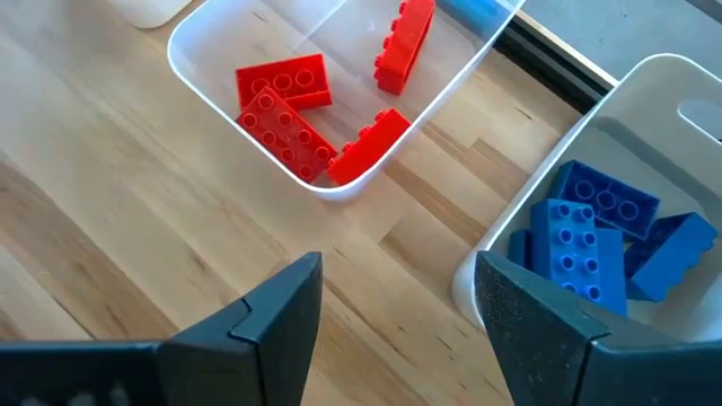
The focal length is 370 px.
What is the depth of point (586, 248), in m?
0.221
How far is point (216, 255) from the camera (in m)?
0.262
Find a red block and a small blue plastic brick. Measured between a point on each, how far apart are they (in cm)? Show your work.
Red block: at (272, 122), depth: about 24.1 cm
Small blue plastic brick: at (660, 257), depth: about 23.0 cm
Gap across the image: about 26.4 cm
Depth gap = 24.1 - 23.0 = 1.1 cm
Distance = sqrt(gap across the image^2 + depth gap^2) = sqrt(26.4^2 + 1.1^2) = 26.4 cm
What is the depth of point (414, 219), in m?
0.271
